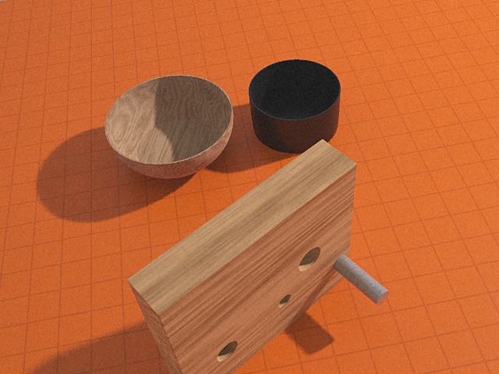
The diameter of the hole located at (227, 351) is 2.0 cm.
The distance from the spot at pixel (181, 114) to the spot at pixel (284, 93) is 12.2 cm.
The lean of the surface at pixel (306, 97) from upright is 90°.
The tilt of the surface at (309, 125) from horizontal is 90°.
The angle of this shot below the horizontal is 50°.
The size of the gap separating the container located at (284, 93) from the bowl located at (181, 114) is 2.0 cm.
